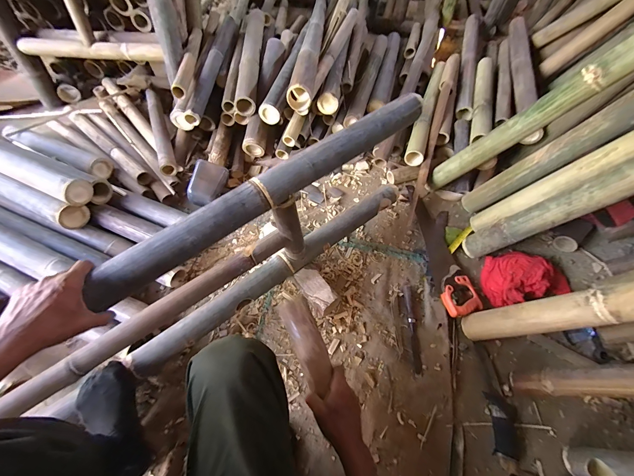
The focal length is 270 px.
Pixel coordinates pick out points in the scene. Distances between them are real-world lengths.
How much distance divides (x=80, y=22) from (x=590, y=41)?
1947 mm

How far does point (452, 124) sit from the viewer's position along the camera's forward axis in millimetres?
1061

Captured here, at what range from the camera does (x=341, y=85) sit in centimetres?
97.0

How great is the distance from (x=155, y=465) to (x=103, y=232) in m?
0.63

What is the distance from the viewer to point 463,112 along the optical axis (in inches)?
43.50

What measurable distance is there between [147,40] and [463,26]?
1.63 meters

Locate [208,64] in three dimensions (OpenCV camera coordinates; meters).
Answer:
(-0.424, -0.673, 1.069)

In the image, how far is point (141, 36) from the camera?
1085 mm

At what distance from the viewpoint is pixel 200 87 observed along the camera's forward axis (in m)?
1.01

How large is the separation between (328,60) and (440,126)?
0.47m

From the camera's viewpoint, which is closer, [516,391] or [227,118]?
[516,391]

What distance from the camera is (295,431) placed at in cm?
63.5

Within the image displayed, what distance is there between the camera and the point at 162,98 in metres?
1.24

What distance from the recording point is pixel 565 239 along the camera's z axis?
870 millimetres

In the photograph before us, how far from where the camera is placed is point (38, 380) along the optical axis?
1.631 feet

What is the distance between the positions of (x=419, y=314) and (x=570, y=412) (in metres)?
0.40

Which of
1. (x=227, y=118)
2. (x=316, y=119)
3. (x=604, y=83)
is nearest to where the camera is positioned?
(x=604, y=83)

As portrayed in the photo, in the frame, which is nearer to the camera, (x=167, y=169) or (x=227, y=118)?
(x=167, y=169)

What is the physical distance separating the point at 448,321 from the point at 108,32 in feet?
5.28

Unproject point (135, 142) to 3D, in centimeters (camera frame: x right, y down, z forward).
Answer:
(-70.2, -37.1, 106.3)

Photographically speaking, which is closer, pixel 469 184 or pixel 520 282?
pixel 520 282

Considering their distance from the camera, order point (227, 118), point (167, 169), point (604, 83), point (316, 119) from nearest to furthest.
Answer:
1. point (604, 83)
2. point (167, 169)
3. point (227, 118)
4. point (316, 119)

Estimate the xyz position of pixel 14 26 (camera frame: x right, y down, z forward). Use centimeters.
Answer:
(-115.2, -80.3, 104.3)
